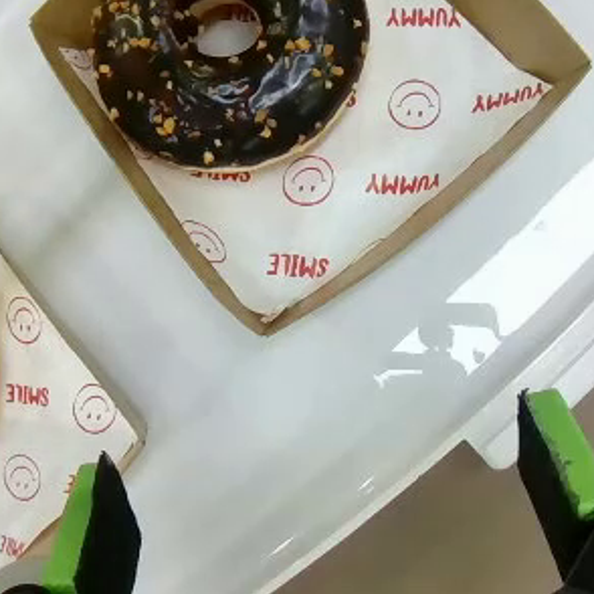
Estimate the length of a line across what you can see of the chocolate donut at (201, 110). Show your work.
Actual span ≈ 8.7 cm
Edges: (95, 35), (366, 35)
Span in pixels = 366 − 95 = 271 px
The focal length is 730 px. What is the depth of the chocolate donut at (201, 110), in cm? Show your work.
Depth = focal length × actual span / span in pixels = 730 × 8.7 / 271 = 23.4 cm
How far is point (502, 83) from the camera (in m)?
0.228
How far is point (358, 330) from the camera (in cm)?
23.2
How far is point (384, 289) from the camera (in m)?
0.231
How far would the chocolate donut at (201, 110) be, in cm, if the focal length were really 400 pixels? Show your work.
Depth = focal length × actual span / span in pixels = 400 × 8.7 / 271 = 12.8 cm
